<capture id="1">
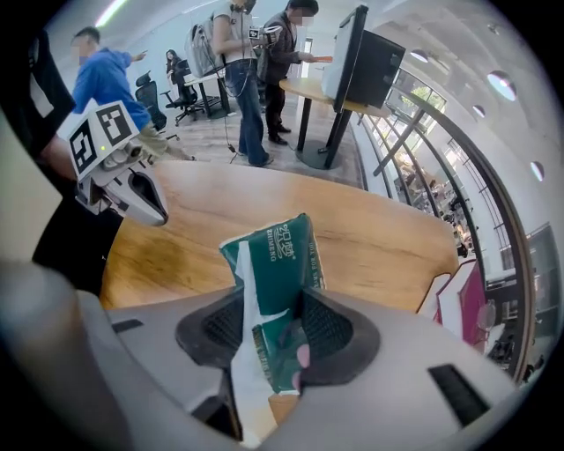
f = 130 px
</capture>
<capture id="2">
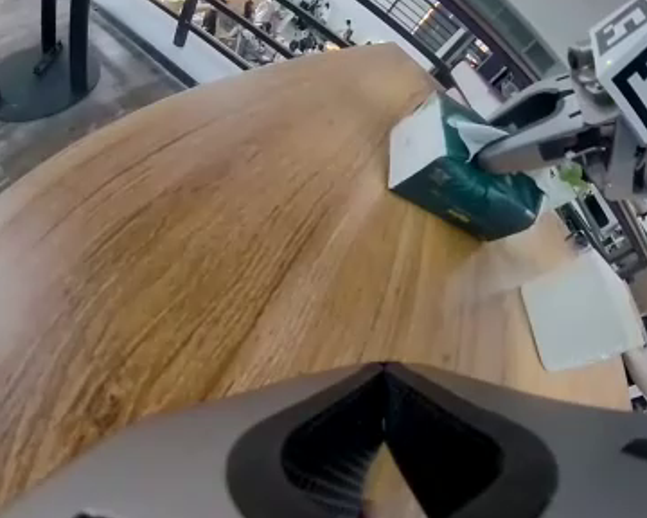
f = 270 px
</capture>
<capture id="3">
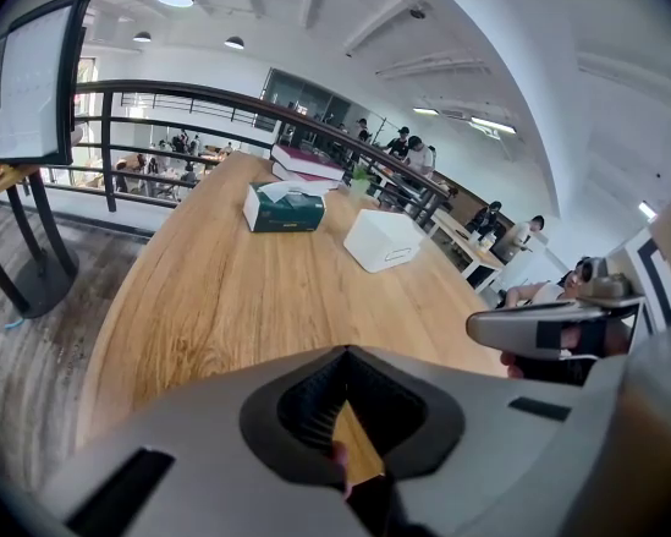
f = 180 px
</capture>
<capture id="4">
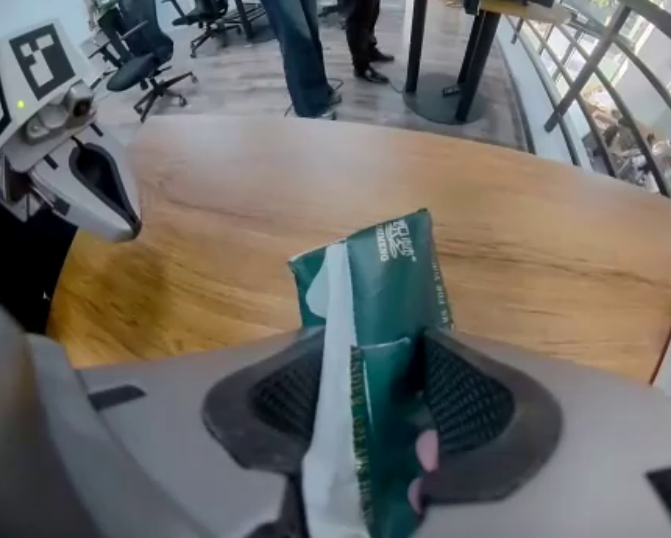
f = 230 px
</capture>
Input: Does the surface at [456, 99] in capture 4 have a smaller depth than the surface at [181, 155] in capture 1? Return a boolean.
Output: true
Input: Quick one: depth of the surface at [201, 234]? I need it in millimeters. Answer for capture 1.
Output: 230
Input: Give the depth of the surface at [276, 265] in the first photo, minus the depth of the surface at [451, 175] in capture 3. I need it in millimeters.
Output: -4288
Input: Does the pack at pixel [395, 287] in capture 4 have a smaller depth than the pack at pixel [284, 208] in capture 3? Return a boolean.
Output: true
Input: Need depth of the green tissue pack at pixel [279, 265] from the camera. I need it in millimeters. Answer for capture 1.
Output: 101
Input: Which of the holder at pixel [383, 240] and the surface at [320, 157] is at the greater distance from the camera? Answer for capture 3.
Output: surface at [320, 157]
